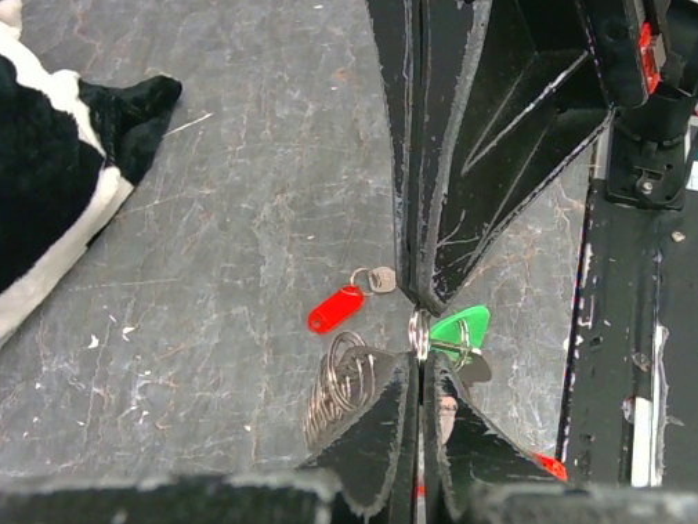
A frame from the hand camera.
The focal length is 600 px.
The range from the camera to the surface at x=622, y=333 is 43.7 cm.
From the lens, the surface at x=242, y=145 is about 58.4 cm away.
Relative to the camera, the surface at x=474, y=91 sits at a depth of 14.8 cm.
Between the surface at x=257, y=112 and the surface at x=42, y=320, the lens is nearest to the surface at x=42, y=320.
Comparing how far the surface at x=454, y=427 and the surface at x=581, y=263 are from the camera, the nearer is the surface at x=454, y=427.
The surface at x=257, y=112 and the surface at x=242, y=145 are 4.6 cm apart.
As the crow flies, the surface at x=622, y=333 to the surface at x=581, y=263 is 7.3 cm.
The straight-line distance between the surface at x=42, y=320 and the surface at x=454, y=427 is 46.7 cm.
